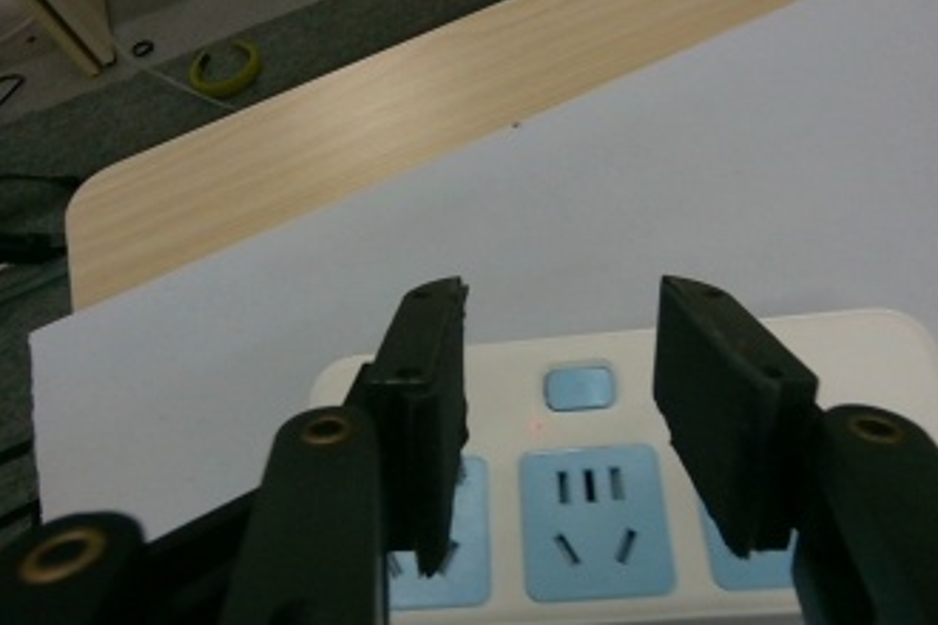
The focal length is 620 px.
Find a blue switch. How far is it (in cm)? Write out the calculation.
Position in the image: (581, 387)
Edge pixels: (547, 389), (612, 389)
Span in pixels = 612 - 547 = 65 px
Physical span ~ 1.7 cm
Distance from the camera = focal length * physical span / span in pixels = 620 * 1.7 / 65 = 16.2 cm
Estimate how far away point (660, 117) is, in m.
0.24
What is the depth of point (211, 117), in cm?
126.9
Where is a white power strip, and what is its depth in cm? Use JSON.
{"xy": [865, 348], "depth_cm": 15.8}
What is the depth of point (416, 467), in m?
0.07
